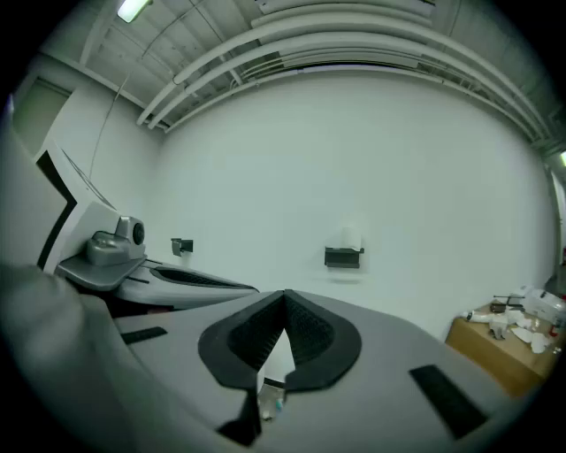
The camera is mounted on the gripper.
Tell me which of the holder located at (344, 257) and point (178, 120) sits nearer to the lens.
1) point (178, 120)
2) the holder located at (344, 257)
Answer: 2
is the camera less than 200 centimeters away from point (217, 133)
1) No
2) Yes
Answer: 2
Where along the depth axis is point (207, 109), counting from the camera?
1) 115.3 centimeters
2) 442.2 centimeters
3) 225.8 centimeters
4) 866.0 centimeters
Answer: 1
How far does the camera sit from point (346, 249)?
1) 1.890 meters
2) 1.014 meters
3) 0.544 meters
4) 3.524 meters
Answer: 3
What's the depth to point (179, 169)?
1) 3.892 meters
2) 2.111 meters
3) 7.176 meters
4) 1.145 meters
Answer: 4
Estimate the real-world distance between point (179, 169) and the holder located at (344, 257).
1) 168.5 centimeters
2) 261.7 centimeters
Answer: 1
